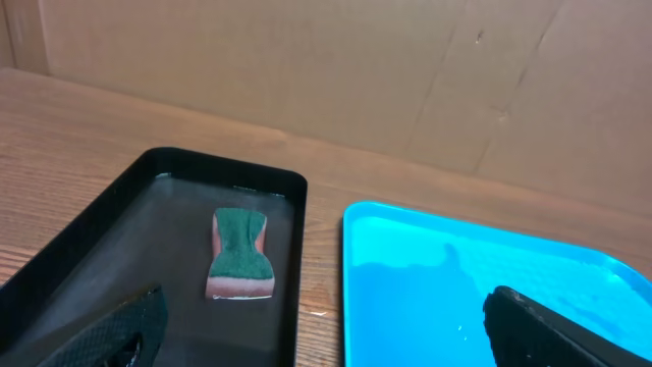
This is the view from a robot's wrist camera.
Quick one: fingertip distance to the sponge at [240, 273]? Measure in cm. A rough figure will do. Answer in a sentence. The distance separating the sponge at [240, 273] from the fingertips is 19 centimeters.
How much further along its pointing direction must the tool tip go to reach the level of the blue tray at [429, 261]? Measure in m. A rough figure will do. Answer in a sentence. The fingertips would come level with the blue tray at [429, 261] after a forward move of 0.24 meters.
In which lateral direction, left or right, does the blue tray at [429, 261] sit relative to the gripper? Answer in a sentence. Relative to the end effector, the blue tray at [429, 261] falls on the right.
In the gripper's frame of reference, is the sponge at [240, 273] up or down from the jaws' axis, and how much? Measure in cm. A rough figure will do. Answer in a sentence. The up/down offset of the sponge at [240, 273] from the tool axis, in the gripper's frame, is 11 centimeters down.
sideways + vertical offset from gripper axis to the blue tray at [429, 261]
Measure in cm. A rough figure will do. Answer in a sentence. The in-plane displacement from the gripper axis to the blue tray at [429, 261] amounts to 12 centimeters to the right and 18 centimeters down.
